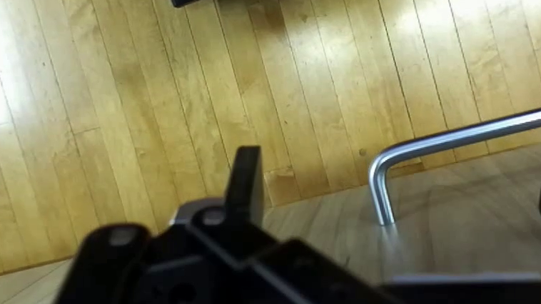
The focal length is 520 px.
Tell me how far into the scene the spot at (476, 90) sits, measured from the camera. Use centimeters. Roughly 88.9 cm from the viewpoint.
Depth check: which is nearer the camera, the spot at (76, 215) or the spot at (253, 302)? The spot at (253, 302).
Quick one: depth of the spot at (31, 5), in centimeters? Around 104.8 cm.
